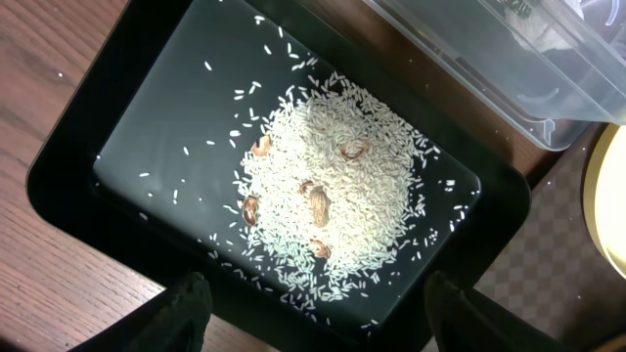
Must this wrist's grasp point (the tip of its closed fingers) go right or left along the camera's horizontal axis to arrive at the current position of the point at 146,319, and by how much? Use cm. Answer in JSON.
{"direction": "left", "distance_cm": 3.4}

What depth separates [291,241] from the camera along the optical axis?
237mm

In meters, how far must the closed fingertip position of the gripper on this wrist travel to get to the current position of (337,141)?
0.144

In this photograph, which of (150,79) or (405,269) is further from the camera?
(405,269)

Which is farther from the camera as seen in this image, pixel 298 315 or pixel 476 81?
pixel 298 315

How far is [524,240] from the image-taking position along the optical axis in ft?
0.833

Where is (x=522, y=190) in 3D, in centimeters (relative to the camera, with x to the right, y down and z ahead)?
(13.6, 0.9, 20.7)

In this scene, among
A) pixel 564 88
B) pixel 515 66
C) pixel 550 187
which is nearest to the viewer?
pixel 564 88

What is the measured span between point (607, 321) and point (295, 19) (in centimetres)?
35.8

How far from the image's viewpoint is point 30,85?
0.681 ft

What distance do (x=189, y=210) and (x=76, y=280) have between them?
0.331 feet

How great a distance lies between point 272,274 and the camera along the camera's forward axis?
24.1 centimetres

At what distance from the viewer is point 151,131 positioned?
21.6 centimetres

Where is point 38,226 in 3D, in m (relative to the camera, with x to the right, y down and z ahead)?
(-0.197, 0.035, 0.224)

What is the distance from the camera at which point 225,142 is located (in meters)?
0.220

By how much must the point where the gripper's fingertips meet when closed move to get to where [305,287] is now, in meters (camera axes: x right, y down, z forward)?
(-0.007, 0.052, 0.150)

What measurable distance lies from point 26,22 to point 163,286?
0.621ft

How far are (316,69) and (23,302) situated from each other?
273 mm

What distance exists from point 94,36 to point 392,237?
249mm

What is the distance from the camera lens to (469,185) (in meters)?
0.242

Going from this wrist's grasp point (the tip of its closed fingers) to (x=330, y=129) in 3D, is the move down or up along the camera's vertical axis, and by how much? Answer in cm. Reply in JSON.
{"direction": "up", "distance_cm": 6.7}

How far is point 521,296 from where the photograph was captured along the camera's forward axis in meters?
0.264

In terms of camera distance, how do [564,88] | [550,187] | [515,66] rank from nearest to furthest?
[564,88], [515,66], [550,187]

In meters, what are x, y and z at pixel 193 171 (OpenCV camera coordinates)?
(-0.086, -0.003, 0.223)

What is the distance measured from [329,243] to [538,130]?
0.180 meters

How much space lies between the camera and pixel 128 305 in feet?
0.786
